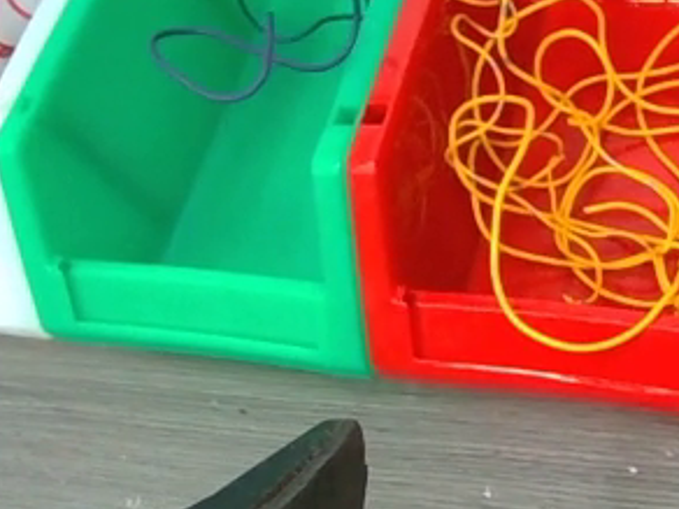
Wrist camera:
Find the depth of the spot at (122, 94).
Estimated at 372 millimeters.
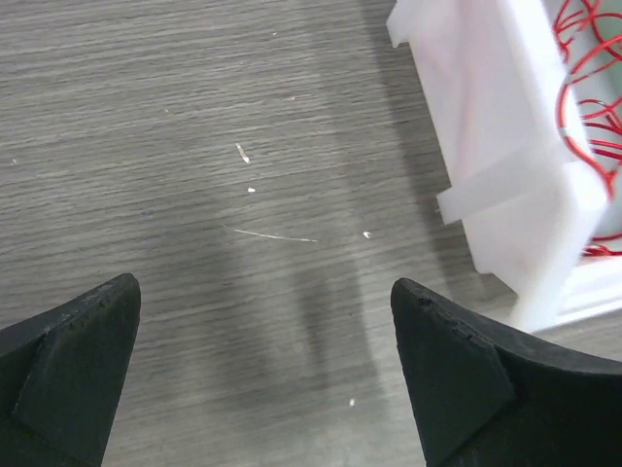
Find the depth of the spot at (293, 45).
Estimated at 205 millimeters.
